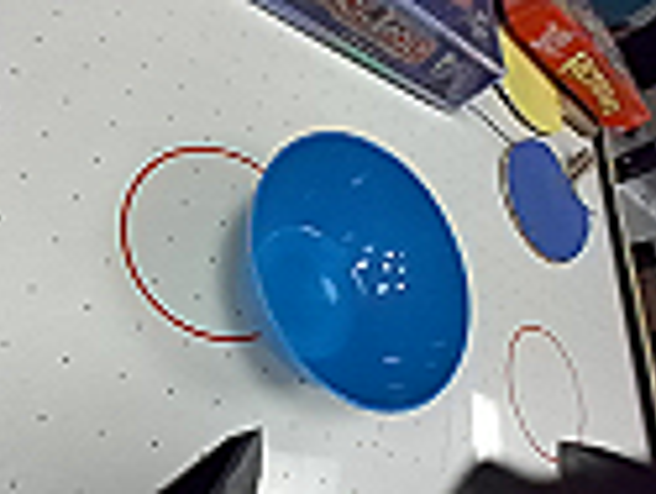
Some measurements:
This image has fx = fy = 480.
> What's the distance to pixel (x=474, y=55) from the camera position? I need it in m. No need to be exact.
0.43 meters
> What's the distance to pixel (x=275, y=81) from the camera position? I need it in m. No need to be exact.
0.36 meters
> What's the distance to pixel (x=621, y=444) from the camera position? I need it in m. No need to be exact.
0.51 meters
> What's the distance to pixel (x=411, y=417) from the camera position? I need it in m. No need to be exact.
0.34 meters
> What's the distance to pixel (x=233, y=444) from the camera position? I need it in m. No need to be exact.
0.11 meters
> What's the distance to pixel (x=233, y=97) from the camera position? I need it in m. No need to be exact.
0.33 meters
